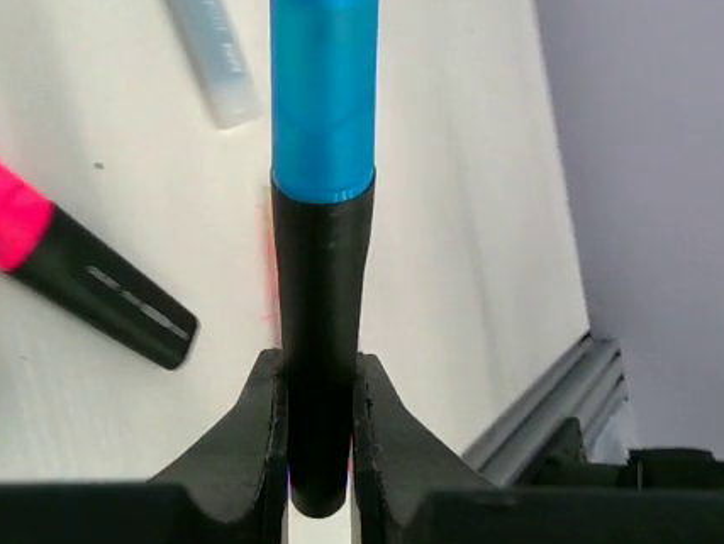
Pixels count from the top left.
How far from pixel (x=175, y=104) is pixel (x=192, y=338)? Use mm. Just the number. 98
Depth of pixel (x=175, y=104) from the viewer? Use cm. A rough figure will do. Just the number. 27
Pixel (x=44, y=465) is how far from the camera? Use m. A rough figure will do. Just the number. 0.21
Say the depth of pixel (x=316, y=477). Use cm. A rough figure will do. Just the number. 13
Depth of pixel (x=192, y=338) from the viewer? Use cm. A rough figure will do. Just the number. 25
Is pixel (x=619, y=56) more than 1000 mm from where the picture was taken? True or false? False.
